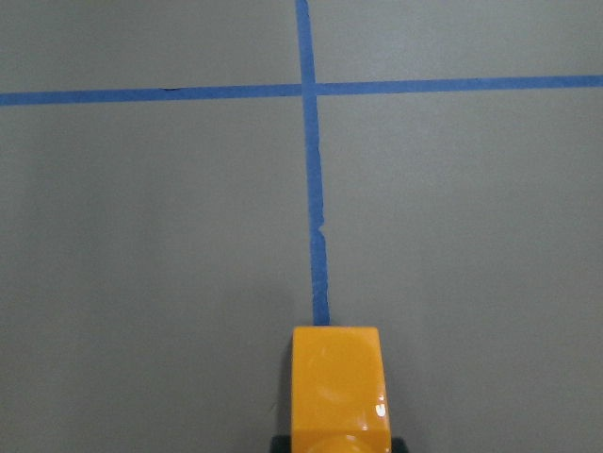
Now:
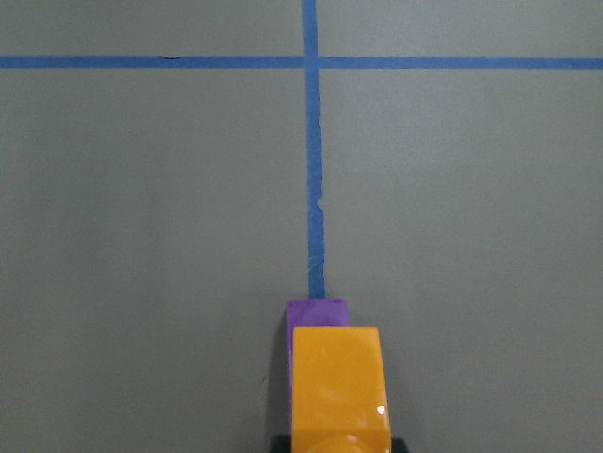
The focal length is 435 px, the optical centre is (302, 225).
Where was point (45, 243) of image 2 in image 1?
[53, 278]
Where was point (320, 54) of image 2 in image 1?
[317, 81]
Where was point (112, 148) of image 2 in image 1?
[116, 181]
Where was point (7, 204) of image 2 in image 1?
[14, 240]
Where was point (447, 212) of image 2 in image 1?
[446, 234]
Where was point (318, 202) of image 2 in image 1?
[320, 228]
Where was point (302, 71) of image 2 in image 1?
[300, 98]
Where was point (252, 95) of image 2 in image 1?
[251, 124]
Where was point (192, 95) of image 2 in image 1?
[193, 126]
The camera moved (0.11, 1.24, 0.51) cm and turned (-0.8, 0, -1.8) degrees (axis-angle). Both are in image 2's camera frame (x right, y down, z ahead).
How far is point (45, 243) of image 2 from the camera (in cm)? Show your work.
Same point in image 1: (53, 278)
Lens distortion: small
With the camera's turn undone = (53, 278) rotated by (0.8, 0, 1.8) degrees = (52, 264)
Shift in y = 264 - 243 = 21 px
Pixels from centre = 264 - 225 = 39 px
Depth = (focal length * move down - pixels from centre * move ahead) / shift = (435 * 1.24 - 39 * 0.51) / 21 = (539.4 - 19.89) / 21 = 519.51 / 21 = 24.7 cm
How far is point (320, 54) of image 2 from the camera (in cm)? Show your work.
Same point in image 1: (317, 81)
Lens distortion: small
With the camera's turn undone = (317, 81) rotated by (0.8, 0, 1.8) degrees = (322, 75)
Shift in y = 75 - 54 = 21 px
Pixels from centre = 75 - 225 = -150 px
Depth = (focal length * move down - pixels from centre * move ahead) / shift = (435 * 1.24 - (-150) * 0.51) / 21 = (539.4 - (-76.5)) / 21 = 615.9 / 21 = 29.3 cm
